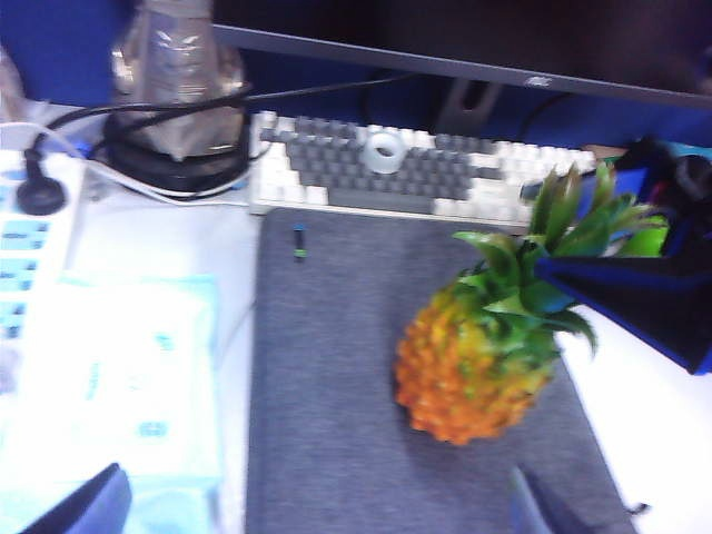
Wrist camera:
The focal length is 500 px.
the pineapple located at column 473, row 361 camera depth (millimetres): 309
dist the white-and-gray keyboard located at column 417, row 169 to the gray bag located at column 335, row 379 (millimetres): 280
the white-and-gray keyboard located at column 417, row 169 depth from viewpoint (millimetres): 568
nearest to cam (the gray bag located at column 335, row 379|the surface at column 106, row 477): surface at column 106, row 477
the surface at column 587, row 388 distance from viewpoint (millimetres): 475
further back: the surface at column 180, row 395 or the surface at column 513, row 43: surface at column 513, row 43
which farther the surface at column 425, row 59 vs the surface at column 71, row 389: surface at column 425, row 59
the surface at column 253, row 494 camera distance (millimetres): 320
